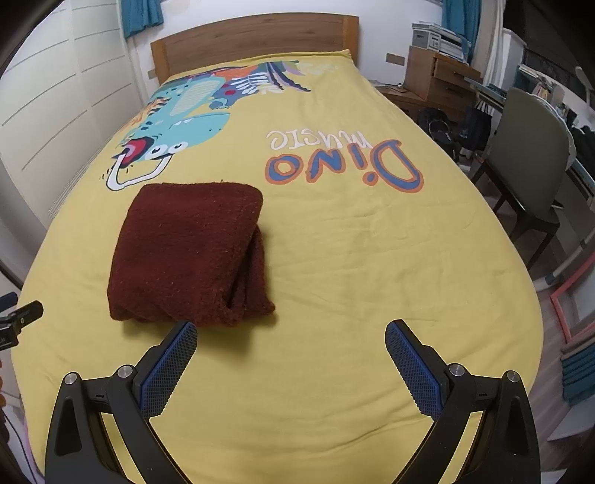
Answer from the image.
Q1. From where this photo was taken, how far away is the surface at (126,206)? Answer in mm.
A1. Roughly 435 millimetres from the viewpoint.

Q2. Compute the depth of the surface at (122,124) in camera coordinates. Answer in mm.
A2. It's roughly 1163 millimetres from the lens.

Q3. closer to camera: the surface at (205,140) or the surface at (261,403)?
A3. That's the surface at (261,403).

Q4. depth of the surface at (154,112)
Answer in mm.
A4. About 845 millimetres from the camera.

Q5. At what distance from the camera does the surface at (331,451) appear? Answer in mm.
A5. 190 millimetres.

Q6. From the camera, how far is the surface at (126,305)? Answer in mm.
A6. Looks like 225 millimetres.

